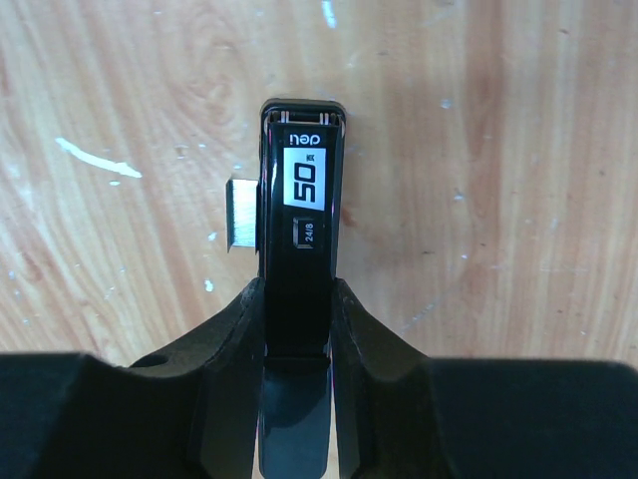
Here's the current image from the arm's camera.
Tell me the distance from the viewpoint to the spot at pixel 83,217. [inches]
6.7 in
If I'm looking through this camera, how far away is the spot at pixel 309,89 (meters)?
0.146 m
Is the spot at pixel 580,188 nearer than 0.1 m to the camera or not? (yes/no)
No
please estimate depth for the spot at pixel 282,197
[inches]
4.9 in
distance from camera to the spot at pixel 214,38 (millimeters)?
139 mm
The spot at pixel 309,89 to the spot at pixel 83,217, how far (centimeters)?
11.3 cm
